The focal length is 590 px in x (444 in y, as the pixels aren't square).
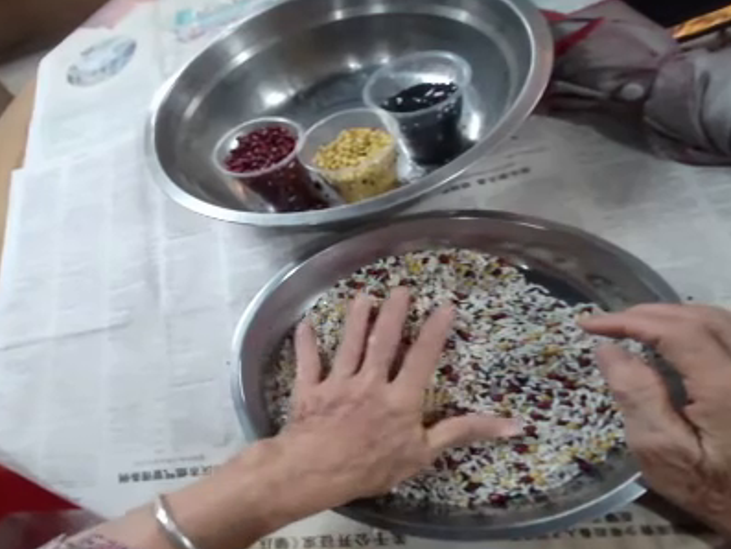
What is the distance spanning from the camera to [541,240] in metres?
0.38

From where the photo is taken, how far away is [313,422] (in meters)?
0.31

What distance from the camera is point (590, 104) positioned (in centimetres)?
43.5

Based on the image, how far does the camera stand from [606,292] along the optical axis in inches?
14.46

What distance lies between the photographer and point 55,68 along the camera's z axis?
662 millimetres

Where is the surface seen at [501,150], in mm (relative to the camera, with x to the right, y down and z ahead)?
(86, -110, 455)

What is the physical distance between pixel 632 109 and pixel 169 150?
0.31 m

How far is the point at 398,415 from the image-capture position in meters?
0.33

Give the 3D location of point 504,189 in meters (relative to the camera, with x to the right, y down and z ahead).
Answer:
(0.086, -0.072, 0.438)

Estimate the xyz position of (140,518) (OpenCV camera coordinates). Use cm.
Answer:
(-10.2, 14.8, 23.9)

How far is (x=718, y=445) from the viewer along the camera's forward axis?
267 mm

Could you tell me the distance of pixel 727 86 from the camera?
0.39m

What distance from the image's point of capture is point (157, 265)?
1.521 feet
